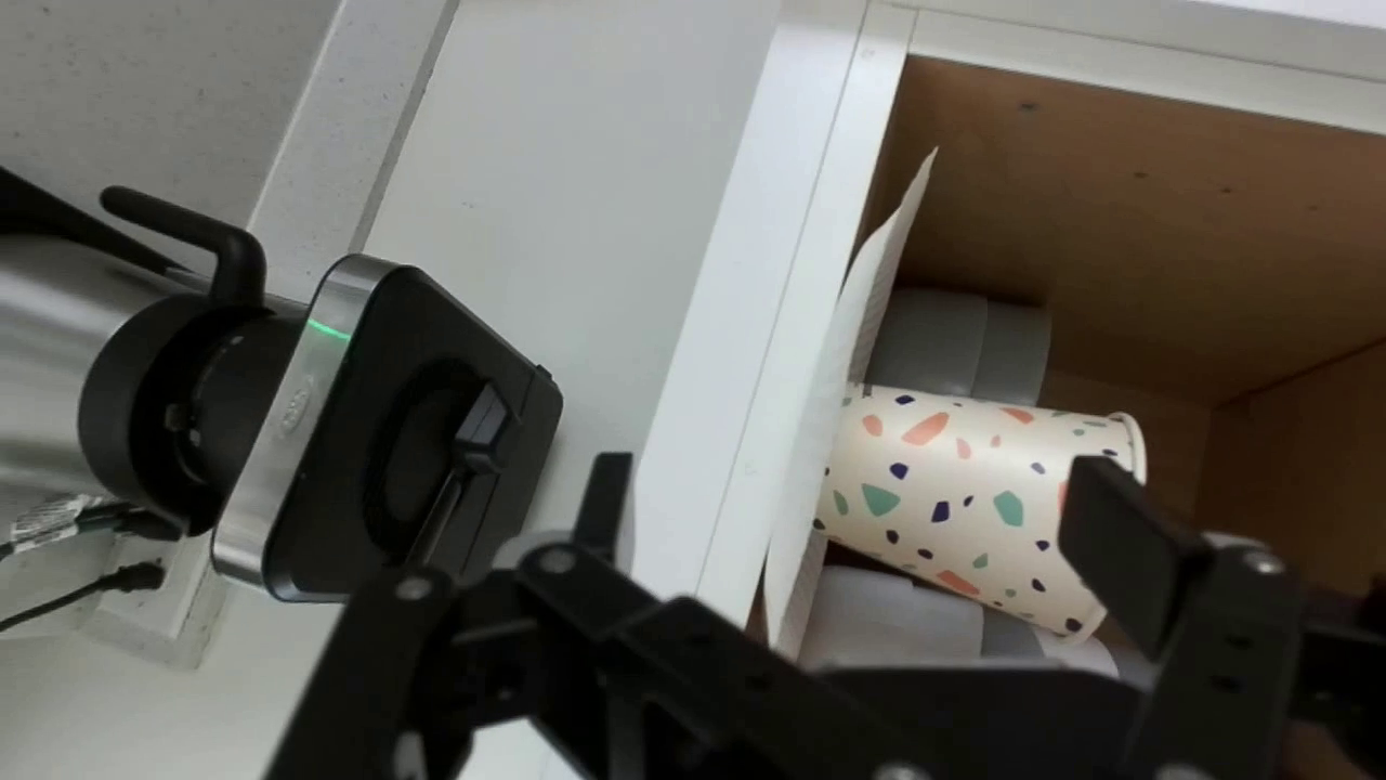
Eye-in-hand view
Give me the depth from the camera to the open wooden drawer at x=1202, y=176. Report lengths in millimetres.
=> 300 millimeters.
